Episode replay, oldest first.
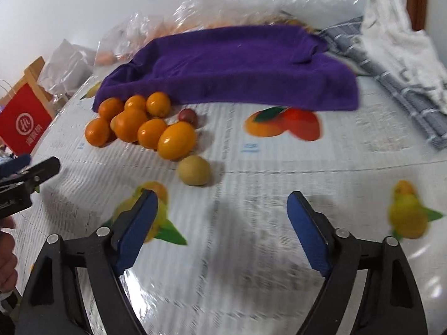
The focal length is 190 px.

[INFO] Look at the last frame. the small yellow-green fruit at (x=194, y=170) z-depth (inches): 6
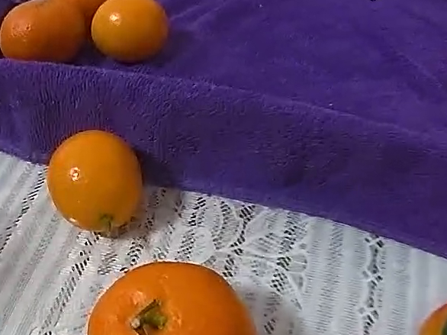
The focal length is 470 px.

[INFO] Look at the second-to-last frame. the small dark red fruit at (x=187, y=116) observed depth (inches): 8
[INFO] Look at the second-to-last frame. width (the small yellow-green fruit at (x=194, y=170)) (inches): 1
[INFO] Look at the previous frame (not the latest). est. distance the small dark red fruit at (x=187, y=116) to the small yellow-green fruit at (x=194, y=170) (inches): 3
